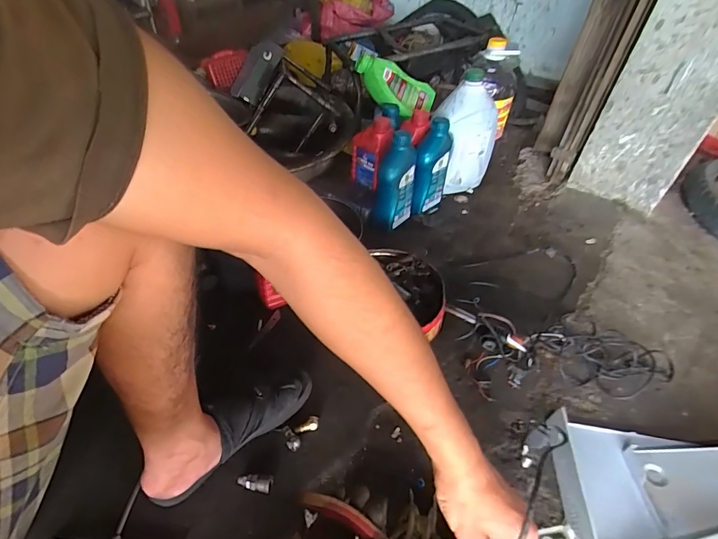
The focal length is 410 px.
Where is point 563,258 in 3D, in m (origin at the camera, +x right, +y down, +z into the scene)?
(0.453, -0.025, 0.957)

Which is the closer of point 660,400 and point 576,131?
point 660,400

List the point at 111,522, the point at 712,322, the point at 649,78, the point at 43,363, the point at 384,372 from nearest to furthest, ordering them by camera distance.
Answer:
1. the point at 43,363
2. the point at 384,372
3. the point at 111,522
4. the point at 712,322
5. the point at 649,78

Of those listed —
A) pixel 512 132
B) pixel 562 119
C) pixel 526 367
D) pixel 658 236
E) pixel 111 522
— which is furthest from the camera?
pixel 512 132

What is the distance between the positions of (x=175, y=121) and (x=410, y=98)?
0.960 m

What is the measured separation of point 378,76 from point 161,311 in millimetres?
909

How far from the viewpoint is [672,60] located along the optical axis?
93.7 centimetres

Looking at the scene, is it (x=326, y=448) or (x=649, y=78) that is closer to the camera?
(x=326, y=448)

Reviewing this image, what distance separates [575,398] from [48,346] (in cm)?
76.5

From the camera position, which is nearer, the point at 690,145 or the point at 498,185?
the point at 690,145

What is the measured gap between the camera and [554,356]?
781 millimetres

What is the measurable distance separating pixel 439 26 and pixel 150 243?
58.99 inches

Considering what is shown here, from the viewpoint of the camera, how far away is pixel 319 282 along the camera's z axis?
29.1 cm

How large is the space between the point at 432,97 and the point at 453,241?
39.8cm

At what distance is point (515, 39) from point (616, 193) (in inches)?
33.67

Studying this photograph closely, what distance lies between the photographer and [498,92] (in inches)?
45.26

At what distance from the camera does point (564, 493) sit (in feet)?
1.965

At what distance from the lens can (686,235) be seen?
1102 mm

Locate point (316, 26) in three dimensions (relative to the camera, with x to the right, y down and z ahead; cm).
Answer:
(-18.0, -99.0, 164.7)

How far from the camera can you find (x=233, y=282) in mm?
854

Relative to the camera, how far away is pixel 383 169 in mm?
951

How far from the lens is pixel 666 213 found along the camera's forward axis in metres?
1.183

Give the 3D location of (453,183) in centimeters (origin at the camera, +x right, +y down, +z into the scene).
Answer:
(25.8, -23.9, 115.9)
